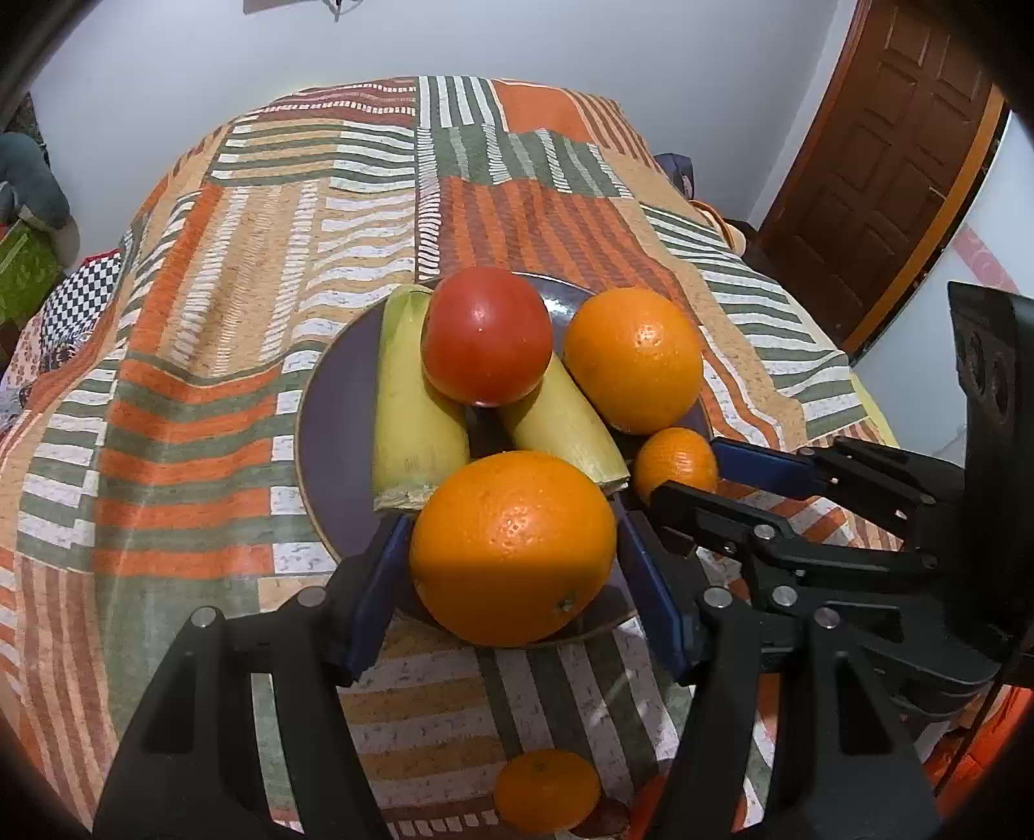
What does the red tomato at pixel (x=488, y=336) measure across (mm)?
about 46mm
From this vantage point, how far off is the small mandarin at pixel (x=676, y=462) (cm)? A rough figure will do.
about 15cm
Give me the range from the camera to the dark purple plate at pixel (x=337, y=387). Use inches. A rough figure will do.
about 7in
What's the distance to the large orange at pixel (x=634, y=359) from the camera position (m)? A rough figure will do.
about 0.15m
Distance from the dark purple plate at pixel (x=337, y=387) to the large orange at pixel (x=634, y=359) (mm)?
about 130mm
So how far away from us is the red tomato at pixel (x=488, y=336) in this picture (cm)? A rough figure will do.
about 13cm
